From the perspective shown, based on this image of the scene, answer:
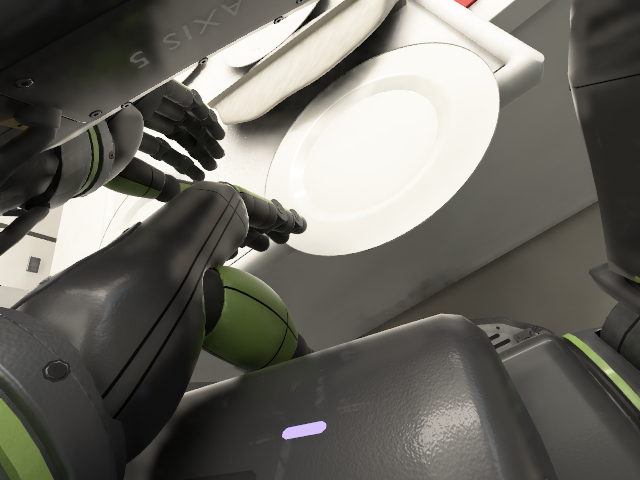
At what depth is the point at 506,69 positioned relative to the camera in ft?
0.949

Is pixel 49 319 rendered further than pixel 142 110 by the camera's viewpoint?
No

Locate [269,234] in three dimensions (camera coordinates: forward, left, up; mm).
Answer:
(220, 37, 4)

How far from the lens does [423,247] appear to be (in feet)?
2.667

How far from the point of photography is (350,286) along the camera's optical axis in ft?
2.771

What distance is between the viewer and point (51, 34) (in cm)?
6.6

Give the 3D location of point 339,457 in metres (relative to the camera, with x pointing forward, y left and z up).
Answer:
(0.059, -0.004, -0.043)

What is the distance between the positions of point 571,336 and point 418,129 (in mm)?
229

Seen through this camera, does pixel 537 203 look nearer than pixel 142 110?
No

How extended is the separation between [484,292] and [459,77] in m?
0.978

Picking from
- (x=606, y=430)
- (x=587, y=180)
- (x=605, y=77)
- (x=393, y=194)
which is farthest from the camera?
(x=587, y=180)

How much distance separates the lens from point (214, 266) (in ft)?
0.333

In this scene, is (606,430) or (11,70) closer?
(11,70)

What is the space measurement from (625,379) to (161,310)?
0.301 m

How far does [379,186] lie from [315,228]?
8.0 centimetres

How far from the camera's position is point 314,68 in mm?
394

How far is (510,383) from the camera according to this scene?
0.224 feet

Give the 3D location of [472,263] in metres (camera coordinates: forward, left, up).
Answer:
(1.051, -0.535, -0.083)

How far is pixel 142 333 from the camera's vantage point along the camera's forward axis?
6.9cm

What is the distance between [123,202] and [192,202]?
677mm

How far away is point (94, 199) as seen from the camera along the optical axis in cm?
89.8

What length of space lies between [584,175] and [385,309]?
2.326 ft

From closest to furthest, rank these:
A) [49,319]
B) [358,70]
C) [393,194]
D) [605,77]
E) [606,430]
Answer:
[49,319], [605,77], [606,430], [393,194], [358,70]
